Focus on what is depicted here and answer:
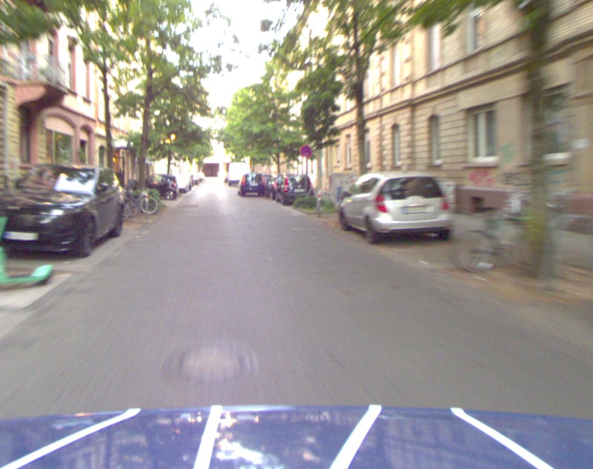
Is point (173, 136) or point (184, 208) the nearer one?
point (184, 208)

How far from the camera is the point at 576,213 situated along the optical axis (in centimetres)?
1152

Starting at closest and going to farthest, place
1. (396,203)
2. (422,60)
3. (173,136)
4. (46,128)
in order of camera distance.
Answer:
(396,203), (46,128), (422,60), (173,136)

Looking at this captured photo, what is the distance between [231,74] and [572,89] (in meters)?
11.9

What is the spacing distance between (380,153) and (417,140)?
12.8 feet

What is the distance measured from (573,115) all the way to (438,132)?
7.35 meters

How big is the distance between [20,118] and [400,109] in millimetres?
15357

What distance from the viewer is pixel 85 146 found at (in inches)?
962

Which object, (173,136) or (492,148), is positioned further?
(173,136)

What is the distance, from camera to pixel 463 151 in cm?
1646

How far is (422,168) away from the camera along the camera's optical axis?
765 inches

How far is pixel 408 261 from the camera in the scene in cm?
983

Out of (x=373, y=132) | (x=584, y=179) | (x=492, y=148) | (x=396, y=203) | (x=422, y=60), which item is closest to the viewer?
(x=396, y=203)

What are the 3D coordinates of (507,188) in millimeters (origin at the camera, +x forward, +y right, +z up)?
(14329, 5711, 1395)

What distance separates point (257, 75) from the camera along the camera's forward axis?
96.3 feet

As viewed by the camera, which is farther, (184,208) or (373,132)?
(373,132)

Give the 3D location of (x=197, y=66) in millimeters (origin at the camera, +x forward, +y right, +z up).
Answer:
(19014, -4354, 7212)

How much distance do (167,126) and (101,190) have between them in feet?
69.7

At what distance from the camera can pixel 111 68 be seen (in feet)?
42.3

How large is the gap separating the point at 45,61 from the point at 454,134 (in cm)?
1417

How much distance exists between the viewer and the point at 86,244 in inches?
335

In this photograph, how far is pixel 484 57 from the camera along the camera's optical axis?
14.7 metres

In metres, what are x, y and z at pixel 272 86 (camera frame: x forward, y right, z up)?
(31.51, -1.85, 10.21)
